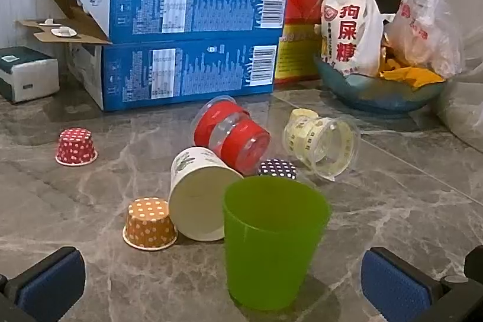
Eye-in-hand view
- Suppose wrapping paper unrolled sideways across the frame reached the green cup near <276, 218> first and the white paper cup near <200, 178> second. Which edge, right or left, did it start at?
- right
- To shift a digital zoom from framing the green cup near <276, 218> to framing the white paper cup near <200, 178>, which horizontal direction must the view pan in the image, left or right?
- left
